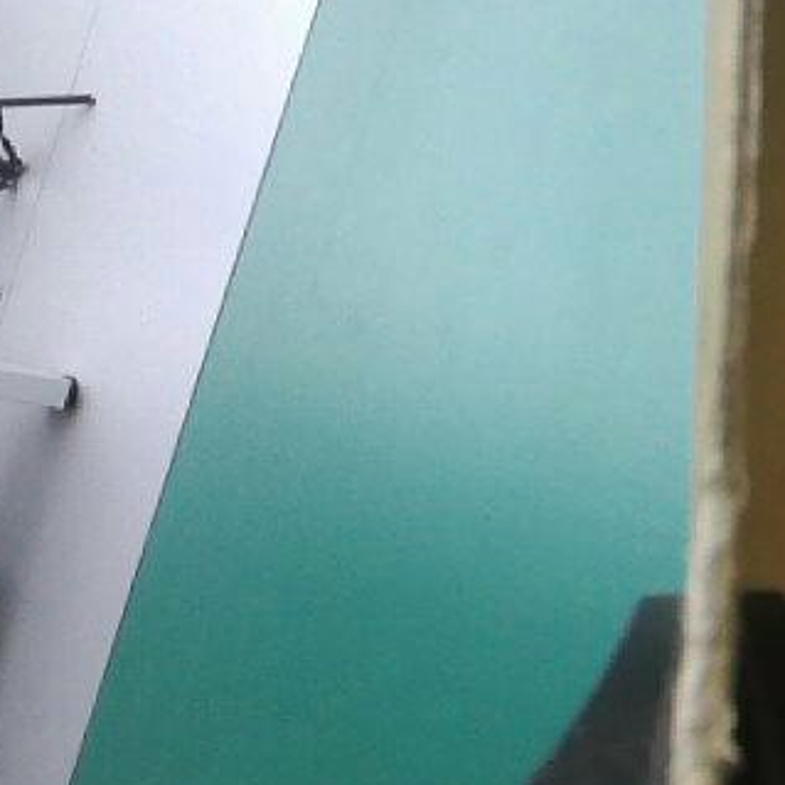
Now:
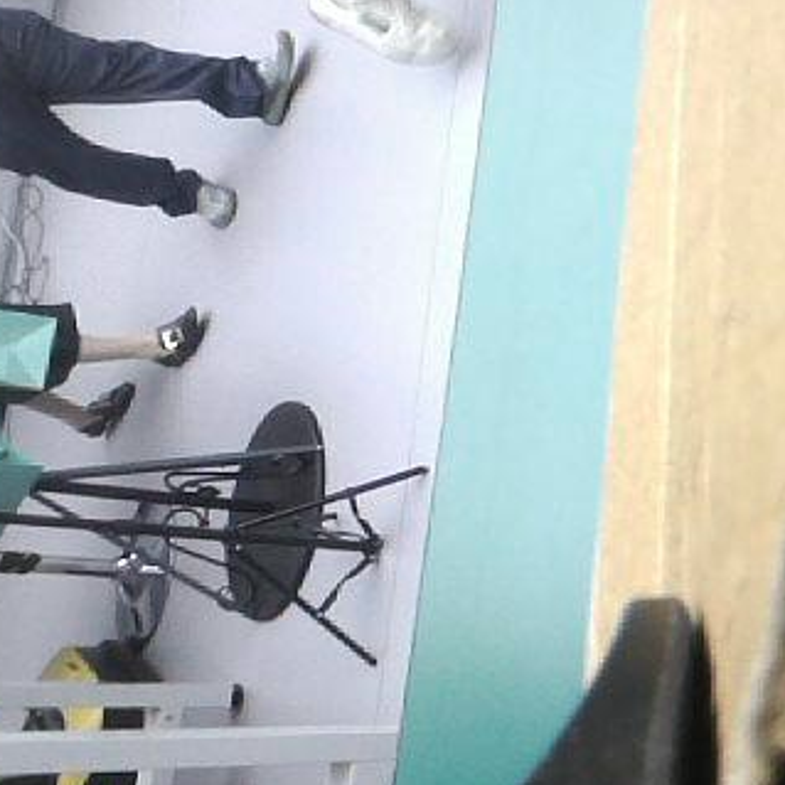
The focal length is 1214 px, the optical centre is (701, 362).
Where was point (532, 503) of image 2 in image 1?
[443, 151]
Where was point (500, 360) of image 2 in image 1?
out of view
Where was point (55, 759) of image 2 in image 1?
out of view
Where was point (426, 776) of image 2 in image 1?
[267, 393]
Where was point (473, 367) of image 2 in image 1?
out of view
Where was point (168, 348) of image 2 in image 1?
out of view
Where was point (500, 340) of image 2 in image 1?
out of view
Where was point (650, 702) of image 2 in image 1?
on the gripper
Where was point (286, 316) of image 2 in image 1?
out of view
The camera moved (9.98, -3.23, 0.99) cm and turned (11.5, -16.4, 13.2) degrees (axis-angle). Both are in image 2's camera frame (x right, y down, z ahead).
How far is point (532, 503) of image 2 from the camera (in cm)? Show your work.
Match in image 1: (443, 151)
Lens distortion: small
With the camera's turn undone = (443, 151) rotated by (-11.5, 16.4, -13.2) degrees = (781, 421)
Shift in x = 781 − 532 = 249 px
Pixels from centre = 781 − 701 = 80 px
Depth = (focal length × move right − pixels from centre × move ahead) / shift = (1214 × 9.98 − 80 × 0.99) / 249 = (12115.72 − 79.2) / 249 = 12036.52 / 249 = 48.3 cm
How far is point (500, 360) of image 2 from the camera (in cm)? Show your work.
Match in image 1: out of view, so can't triangulate
Estimated depth ≈ 52.4 cm
